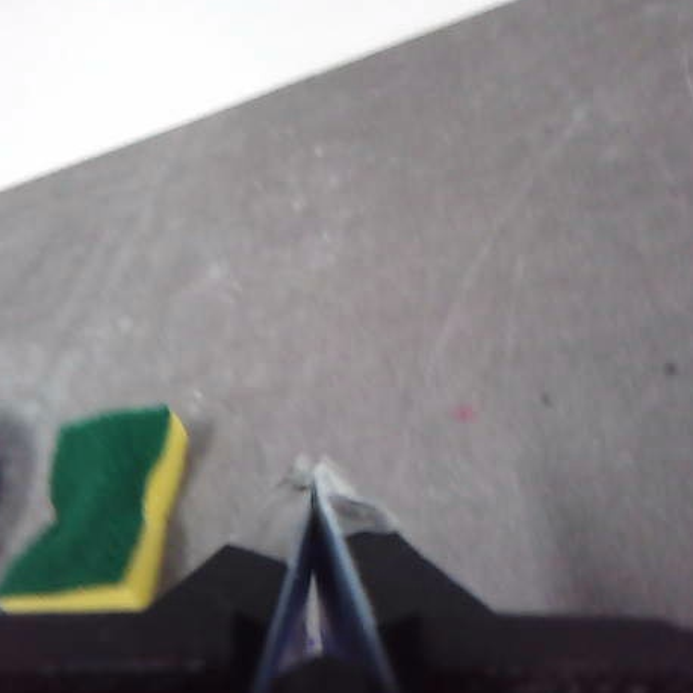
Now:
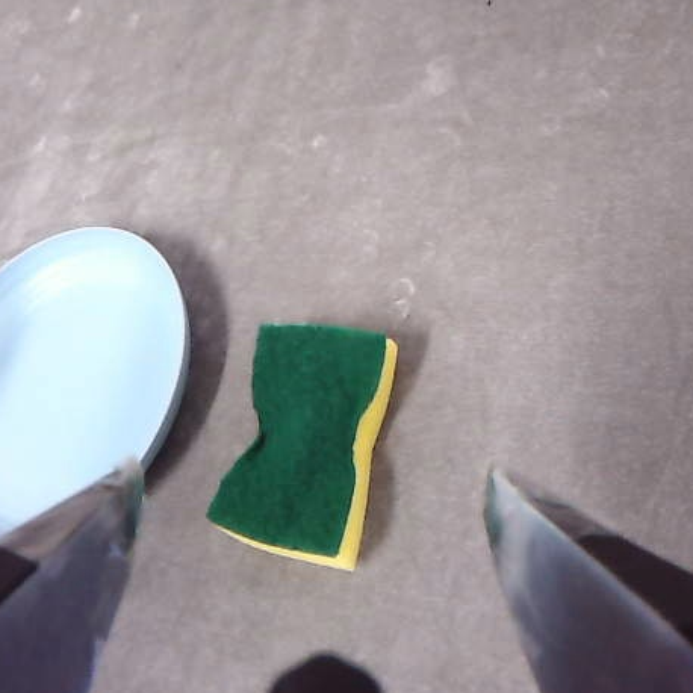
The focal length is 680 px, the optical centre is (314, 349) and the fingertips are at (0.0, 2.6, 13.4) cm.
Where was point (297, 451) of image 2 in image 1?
[88, 512]
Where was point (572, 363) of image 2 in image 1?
[325, 413]
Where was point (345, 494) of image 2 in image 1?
[131, 530]
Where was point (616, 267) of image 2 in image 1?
[350, 348]
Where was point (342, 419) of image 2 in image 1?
[131, 478]
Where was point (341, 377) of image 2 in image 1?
[130, 446]
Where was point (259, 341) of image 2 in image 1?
[59, 442]
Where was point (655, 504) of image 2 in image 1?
[396, 485]
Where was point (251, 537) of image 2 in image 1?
[36, 589]
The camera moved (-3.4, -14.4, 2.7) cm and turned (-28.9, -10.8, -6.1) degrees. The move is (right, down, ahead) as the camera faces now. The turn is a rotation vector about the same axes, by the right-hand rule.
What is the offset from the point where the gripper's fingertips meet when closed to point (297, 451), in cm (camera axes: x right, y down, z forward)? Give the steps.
In image 1: (88, 512)
Lens distortion: small
Without the rotation = (88, 512) rotated by (28.9, 10.8, 6.1) degrees = (226, 144)
Shift in y = 144 - 451 = -307 px
Pixels from centre = 144 - 349 = -205 px
Depth = (focal length × move down - pixels from centre × move ahead) / shift = (680 × (-14.4) - (-205) × 2.7) / (-307) = (-9792 - (-553.5)) / (-307) = -9238.5 / (-307) = 30.1 cm
Right of the camera = (x - centre x) × depth / focal length = (297 - 314) × 30.1 / 680 = -0.8 cm
Down from the camera = (y - centre y) × depth / focal length = (451 - 349) × 30.1 / 680 = 4.5 cm
From the fingertips = (right, down, depth) - fingertips = (-0.8, 4.5, 30.1) - (0.0, 2.6, 13.4) = (-0.8, 1.9, 16.7) cm
If I closed now, would that point be between the fingertips? no
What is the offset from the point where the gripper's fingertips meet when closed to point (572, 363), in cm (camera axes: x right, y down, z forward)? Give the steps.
In image 1: (325, 413)
Lens distortion: small
Without the rotation = (325, 413) rotated by (28.9, 10.8, 6.1) degrees = (477, 59)
Shift in y = 59 - 363 = -304 px
Pixels from centre = 59 - 349 = -290 px
Depth = (focal length × move down - pixels from centre × move ahead) / shift = (680 × (-14.4) - (-290) × 2.7) / (-304) = (-9792 - (-783)) / (-304) = -9009 / (-304) = 29.6 cm
Right of the camera = (x - centre x) × depth / focal length = (572 - 314) × 29.6 / 680 = 11.2 cm
Down from the camera = (y - centre y) × depth / focal length = (363 - 349) × 29.6 / 680 = 0.6 cm
From the fingertips = (right, down, depth) - fingertips = (11.2, 0.6, 29.6) - (0.0, 2.6, 13.4) = (11.2, -2.0, 16.2) cm
If I closed now, would that point be between the fingertips? no
